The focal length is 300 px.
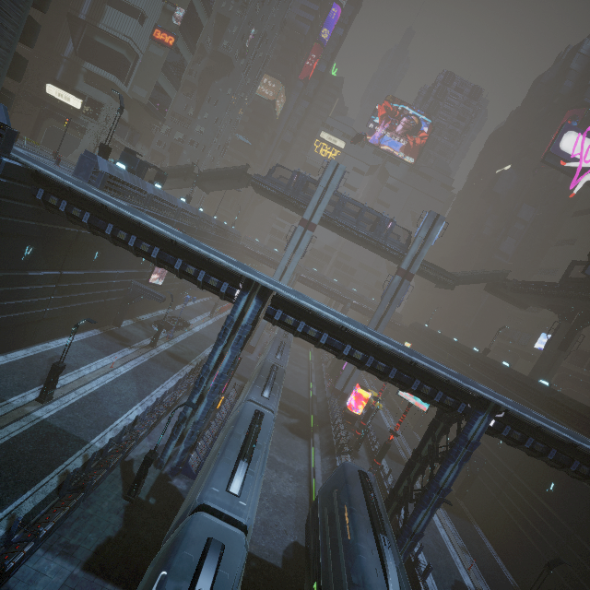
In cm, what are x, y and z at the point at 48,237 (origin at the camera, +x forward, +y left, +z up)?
(1781, 1489, 348)

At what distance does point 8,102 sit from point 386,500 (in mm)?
42530

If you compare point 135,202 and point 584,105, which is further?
point 584,105

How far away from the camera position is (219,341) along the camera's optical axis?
51.5 feet

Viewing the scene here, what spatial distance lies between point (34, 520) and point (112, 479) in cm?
327

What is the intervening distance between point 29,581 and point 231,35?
239 feet

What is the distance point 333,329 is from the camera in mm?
15117

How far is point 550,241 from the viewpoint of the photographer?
63344mm

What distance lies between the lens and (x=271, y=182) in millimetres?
38781

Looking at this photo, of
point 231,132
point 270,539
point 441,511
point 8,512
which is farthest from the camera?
point 231,132

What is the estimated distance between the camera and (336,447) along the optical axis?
27.6m

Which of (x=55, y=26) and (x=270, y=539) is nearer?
(x=270, y=539)

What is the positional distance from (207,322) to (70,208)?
29584 mm

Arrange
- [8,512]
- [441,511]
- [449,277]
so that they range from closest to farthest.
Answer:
[8,512] → [441,511] → [449,277]

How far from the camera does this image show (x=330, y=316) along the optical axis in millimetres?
14695

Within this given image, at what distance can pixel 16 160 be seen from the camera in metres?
14.5

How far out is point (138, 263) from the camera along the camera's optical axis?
28938mm

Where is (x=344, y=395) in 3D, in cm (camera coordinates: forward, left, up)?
(3959, -662, -1355)

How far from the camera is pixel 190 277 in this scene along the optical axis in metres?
16.0

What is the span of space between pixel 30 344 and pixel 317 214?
30.6 metres

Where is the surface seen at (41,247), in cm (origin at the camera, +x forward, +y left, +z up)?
(1791, 1542, 288)

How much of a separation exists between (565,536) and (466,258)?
6876 centimetres
